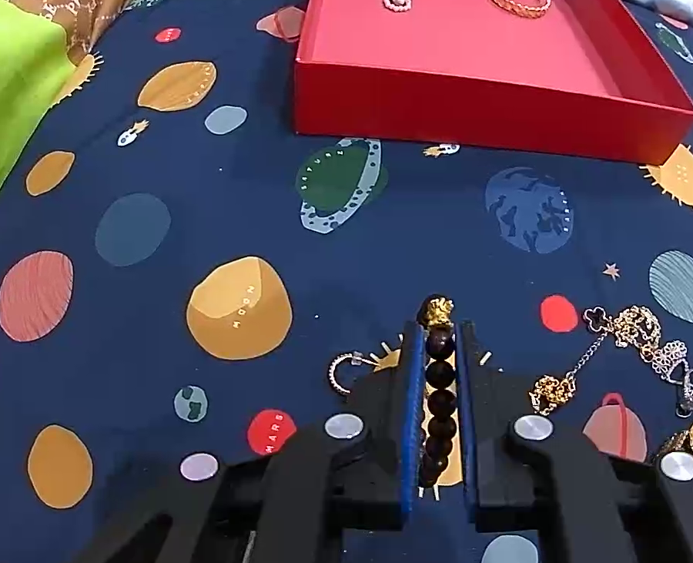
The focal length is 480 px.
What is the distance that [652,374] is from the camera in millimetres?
192

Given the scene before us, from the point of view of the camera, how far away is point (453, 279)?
21.4 cm

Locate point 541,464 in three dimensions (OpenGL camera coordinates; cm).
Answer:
(3.1, -3.2, -7.2)

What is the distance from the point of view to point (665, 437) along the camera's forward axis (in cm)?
17.7

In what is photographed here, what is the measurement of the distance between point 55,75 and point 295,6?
0.189m

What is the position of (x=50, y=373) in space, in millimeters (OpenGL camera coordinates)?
(-134, -45, -180)

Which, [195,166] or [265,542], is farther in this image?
[195,166]

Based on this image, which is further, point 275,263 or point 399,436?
point 275,263

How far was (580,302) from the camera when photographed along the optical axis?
211 mm

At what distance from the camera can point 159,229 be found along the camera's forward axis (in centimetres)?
21.7

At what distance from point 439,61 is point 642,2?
0.321 m

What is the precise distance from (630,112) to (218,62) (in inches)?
10.19

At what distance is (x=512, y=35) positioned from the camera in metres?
0.318

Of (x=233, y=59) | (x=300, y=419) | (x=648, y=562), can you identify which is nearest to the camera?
(x=648, y=562)

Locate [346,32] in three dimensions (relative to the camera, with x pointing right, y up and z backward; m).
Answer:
(-0.005, 0.172, -0.299)

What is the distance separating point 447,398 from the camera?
11.8cm

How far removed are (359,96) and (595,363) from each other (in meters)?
0.174

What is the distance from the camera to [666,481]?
58 mm

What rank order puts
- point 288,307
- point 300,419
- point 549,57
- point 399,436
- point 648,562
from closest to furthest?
point 648,562
point 399,436
point 300,419
point 288,307
point 549,57

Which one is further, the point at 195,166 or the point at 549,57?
the point at 549,57

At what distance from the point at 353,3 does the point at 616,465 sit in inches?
14.01

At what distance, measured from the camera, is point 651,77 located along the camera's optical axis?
256mm

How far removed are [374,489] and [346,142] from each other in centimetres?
20.7
